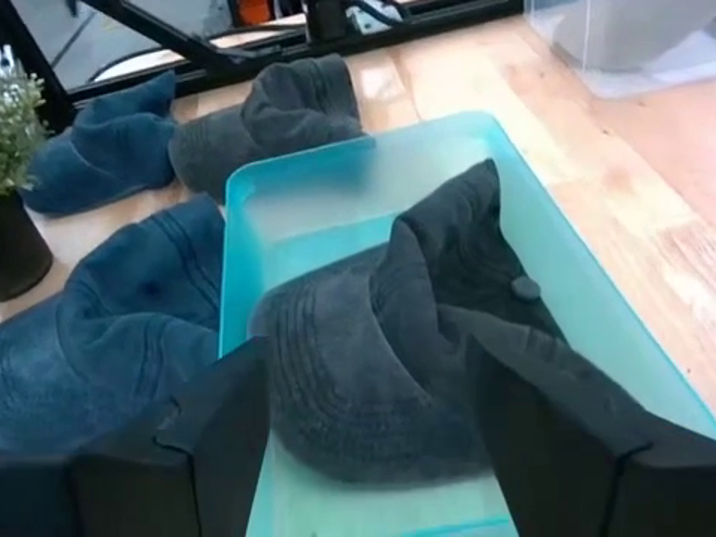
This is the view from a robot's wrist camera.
Prompt: Pixel (378,143) vs pixel (129,166), which is nearer the lens?
Response: Pixel (378,143).

Prompt: Depth estimate for pixel (319,41), please.
Response: 22.9 in.

Prompt: In terms of depth, which comes first from the camera: pixel (136,248) or pixel (23,24)?
Response: Pixel (136,248).

Prompt: What's the camera depth reading for pixel (281,105)?
Response: 17.2 in.

Prompt: dist pixel (129,166) to pixel (281,105)?
Response: 6.2 in.

Prompt: Depth of pixel (224,366) from the viewer?
Response: 3.4 in.

